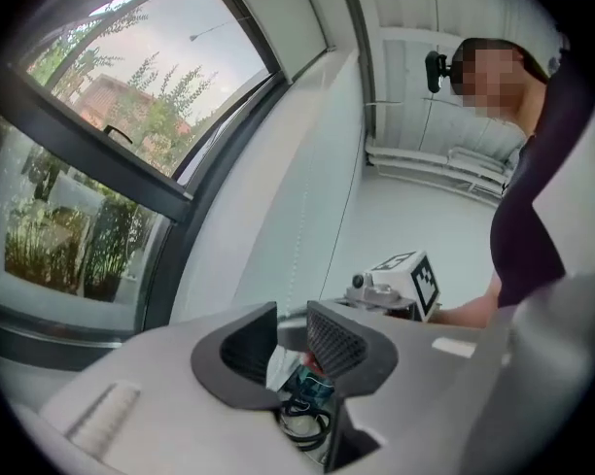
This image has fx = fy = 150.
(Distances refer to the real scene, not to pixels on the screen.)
- point [336, 255] distance from point [226, 210]: 100.5 centimetres
- point [259, 346] distance to camera: 9.0 centimetres
- estimated 3D distance, point [245, 222] to point [314, 160]: 29.1 centimetres
- point [315, 100] distance from lens: 38.5 centimetres
- point [226, 210] z distance from camera: 36.4 centimetres
